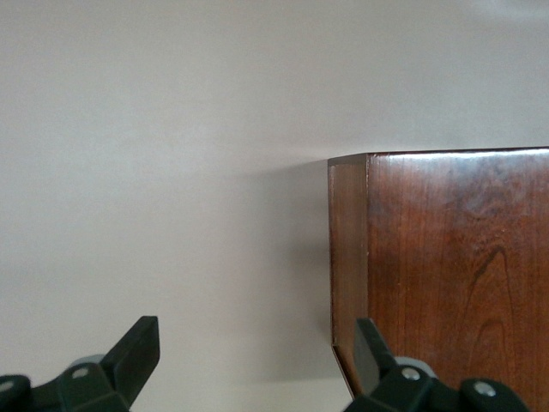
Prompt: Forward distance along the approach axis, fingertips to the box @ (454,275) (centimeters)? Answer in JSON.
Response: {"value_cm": 22.2}

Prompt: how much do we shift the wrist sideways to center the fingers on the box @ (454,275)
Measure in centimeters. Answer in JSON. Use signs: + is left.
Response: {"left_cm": -21.8}

